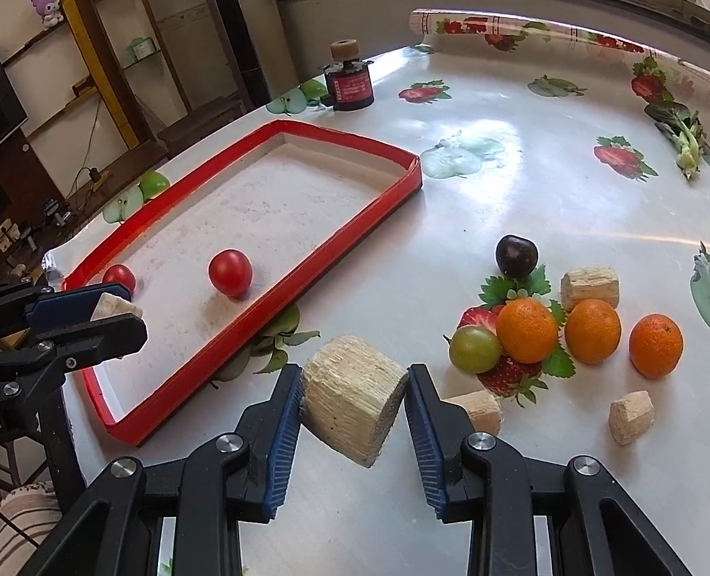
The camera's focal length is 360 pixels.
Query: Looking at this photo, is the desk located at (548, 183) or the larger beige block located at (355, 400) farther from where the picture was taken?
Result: the desk
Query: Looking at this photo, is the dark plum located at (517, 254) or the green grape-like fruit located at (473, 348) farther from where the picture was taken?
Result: the dark plum
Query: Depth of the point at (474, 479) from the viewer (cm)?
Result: 7.1 centimetres
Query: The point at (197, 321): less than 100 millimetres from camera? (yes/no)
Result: no
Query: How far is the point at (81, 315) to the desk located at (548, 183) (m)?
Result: 0.351 metres
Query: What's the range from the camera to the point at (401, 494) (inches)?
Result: 6.1 inches
